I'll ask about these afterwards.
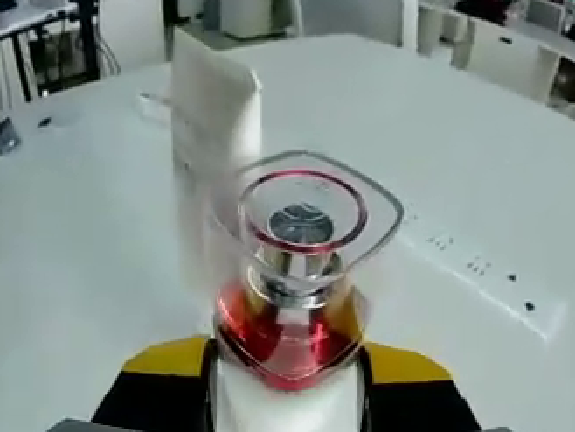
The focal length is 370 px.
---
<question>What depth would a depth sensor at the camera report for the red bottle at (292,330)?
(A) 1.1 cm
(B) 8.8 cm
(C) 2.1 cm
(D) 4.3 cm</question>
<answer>B</answer>
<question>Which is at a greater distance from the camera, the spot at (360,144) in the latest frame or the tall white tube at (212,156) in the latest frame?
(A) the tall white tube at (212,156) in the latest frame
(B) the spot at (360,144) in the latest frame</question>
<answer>B</answer>
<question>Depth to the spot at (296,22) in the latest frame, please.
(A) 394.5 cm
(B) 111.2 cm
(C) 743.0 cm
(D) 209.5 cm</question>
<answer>B</answer>
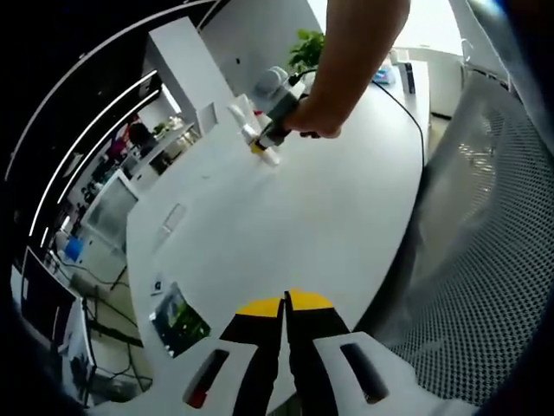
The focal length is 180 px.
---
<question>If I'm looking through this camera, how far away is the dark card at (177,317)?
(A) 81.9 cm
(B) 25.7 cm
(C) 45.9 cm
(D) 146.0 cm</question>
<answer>B</answer>
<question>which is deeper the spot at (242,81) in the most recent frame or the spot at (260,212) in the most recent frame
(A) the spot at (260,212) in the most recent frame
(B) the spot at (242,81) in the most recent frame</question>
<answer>B</answer>
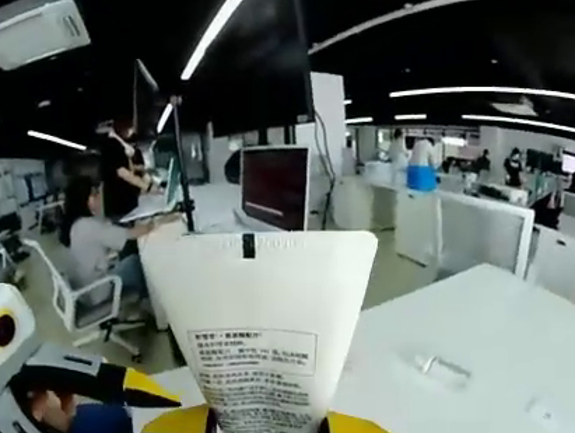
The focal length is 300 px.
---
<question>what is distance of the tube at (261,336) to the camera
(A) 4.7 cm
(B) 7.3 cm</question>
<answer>B</answer>
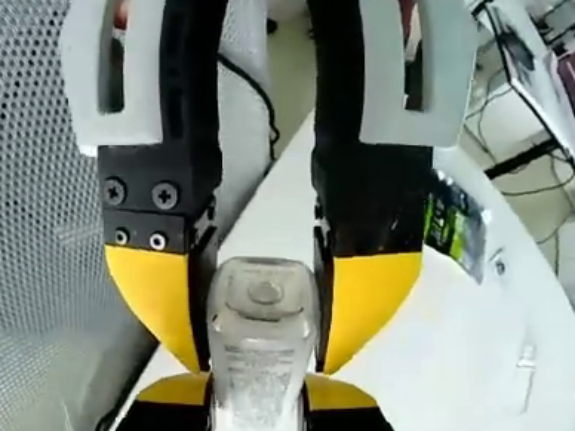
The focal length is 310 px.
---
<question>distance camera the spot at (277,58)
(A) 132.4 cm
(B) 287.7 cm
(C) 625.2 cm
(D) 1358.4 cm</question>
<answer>A</answer>
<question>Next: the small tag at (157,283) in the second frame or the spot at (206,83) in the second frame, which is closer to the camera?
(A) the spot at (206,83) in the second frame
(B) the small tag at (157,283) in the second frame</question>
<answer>B</answer>
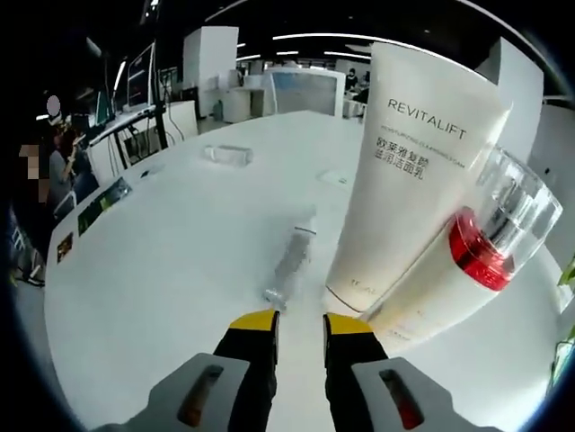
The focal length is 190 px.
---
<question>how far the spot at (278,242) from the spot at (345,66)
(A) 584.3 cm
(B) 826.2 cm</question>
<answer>A</answer>
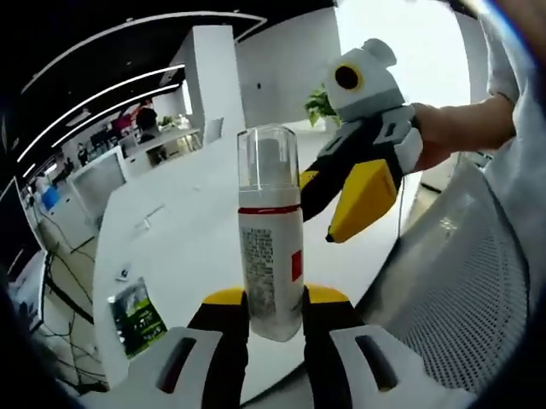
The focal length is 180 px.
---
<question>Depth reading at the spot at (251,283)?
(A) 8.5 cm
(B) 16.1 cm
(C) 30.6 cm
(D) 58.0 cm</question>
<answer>A</answer>
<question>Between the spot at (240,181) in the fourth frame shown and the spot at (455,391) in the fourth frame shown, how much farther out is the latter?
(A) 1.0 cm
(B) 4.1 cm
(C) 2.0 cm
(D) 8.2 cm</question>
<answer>B</answer>
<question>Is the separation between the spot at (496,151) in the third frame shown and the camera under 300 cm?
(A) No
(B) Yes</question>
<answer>A</answer>
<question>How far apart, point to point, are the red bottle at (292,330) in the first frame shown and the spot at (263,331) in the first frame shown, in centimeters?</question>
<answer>0.8 cm</answer>
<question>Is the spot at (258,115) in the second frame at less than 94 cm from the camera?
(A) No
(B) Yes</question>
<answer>B</answer>
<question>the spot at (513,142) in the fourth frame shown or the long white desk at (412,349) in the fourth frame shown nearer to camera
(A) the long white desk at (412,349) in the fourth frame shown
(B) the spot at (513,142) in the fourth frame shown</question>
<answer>A</answer>
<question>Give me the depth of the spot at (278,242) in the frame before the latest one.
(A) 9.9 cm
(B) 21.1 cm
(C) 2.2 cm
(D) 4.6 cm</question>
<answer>B</answer>
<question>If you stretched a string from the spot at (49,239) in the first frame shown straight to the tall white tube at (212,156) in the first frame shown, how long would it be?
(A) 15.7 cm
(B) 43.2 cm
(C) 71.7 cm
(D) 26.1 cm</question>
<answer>D</answer>
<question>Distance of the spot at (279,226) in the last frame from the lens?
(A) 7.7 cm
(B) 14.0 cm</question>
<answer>A</answer>
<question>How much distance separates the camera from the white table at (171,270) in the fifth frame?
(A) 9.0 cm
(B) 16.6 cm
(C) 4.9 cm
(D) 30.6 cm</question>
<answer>B</answer>
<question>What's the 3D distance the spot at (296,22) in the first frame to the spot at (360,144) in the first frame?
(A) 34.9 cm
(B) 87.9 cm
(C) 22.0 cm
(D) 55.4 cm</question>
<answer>B</answer>
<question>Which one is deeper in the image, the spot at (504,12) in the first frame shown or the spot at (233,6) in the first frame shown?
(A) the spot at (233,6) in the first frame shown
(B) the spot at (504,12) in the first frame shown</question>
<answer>A</answer>
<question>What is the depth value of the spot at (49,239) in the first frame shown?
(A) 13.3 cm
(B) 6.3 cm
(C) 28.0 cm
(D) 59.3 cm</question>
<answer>C</answer>
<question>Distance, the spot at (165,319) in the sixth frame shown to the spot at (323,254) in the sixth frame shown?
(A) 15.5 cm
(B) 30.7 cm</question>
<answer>B</answer>
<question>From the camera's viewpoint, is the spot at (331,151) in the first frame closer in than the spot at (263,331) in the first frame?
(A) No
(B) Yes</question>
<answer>A</answer>
